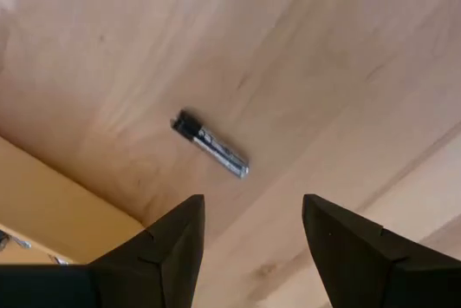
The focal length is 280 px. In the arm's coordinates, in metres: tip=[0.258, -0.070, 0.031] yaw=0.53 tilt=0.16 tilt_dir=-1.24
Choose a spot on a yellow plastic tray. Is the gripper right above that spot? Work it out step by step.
Yellow plastic tray: pixel (43, 204)
Going straight down, the gripper lands at: (250, 153)
Error right in the picture ≈ -0.099 m
Error up in the picture ≈ -0.015 m
Picture right, in the arm's axes = (cos(yaw), sin(yaw)) = (cos(0.53), sin(0.53)) = (0.863, 0.506)
Picture up, in the arm's axes = (-sin(yaw), cos(yaw)) = (-0.506, 0.863)
Move = error right × picture right + error up × picture up = -0.099 × (0.863, 0.506) + (-0.015) × (-0.506, 0.863) = (-0.078, -0.063) m
Target = tip + move = (0.258, -0.070) + (-0.078, -0.063) = (0.180, -0.133) m
Length of the move = √((-0.078)² + (-0.063)²) = 0.100 m
Lined up (within 0.02 m)? 0.100 ≥ 0.02, so no
